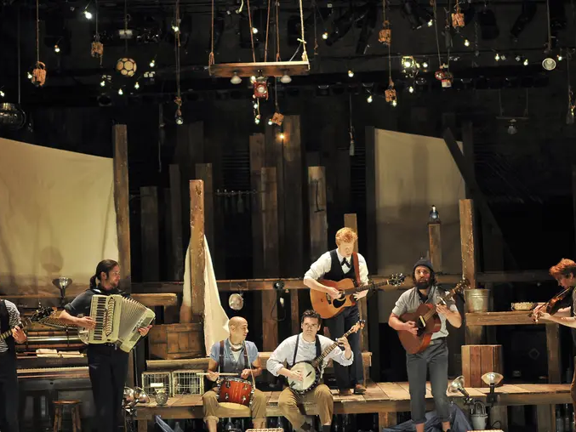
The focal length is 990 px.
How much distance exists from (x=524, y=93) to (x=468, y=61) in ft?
3.16

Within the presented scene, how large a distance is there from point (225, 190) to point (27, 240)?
9.83ft

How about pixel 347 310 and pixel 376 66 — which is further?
pixel 376 66

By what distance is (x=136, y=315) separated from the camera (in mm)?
9649

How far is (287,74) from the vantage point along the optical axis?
8.91m

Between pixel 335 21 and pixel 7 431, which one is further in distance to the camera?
pixel 335 21

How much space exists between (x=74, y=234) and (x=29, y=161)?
1.12 meters

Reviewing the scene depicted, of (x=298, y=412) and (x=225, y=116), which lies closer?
(x=298, y=412)

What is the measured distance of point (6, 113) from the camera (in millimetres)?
12814

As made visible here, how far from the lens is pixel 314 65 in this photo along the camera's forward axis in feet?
47.2

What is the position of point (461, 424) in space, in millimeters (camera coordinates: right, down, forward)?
(1845, 2221, 10465)

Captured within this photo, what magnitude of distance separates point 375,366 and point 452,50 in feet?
15.3

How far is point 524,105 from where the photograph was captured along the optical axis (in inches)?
566

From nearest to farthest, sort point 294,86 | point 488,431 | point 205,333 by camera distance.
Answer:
point 488,431, point 205,333, point 294,86

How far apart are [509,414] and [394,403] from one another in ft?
10.3

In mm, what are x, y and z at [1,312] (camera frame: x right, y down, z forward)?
(-2794, 941, 9640)

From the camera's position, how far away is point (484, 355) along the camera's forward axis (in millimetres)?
11710

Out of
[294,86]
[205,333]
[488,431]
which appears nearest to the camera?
[488,431]

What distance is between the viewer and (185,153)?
14.4 meters

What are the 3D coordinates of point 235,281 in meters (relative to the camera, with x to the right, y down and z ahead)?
(-0.66, 0.82, 12.43)

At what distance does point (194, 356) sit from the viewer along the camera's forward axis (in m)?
11.8

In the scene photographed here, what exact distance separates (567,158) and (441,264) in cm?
310

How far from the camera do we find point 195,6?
14.3 metres
